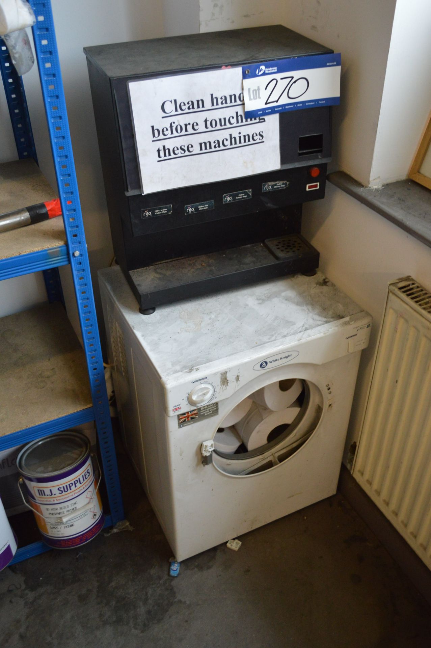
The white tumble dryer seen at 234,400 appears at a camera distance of one hundred eighty-five centimetres.
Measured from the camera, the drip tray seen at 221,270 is one hundred ninety-one centimetres away.
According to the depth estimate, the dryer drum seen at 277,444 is two hundred five centimetres from the camera.
